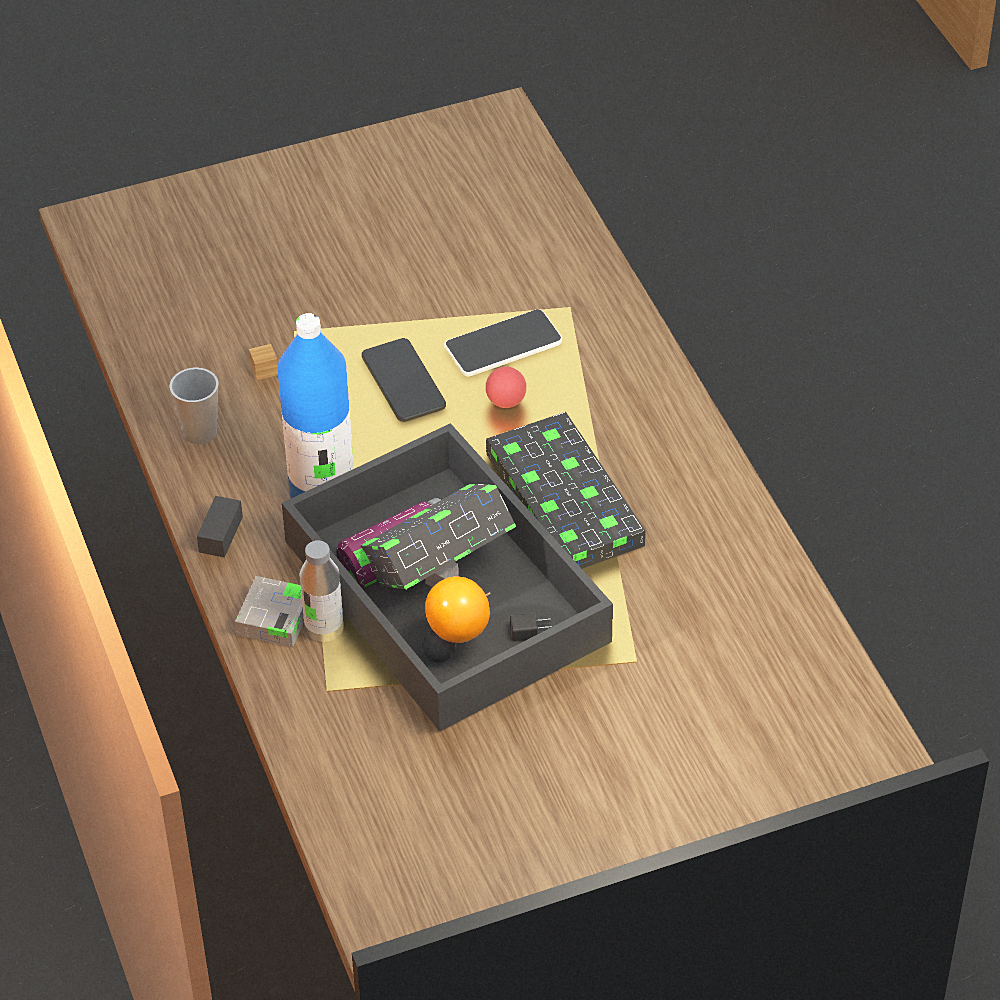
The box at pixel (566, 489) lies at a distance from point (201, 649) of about 3 ft.
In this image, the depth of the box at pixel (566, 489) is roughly 12 ft.
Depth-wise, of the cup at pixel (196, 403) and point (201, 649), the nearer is the cup at pixel (196, 403).
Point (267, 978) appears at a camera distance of 13 ft.
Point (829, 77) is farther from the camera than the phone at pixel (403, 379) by 5 ft.
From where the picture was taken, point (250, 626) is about 12 ft away.
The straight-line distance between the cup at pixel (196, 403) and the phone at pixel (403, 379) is 1 ft.
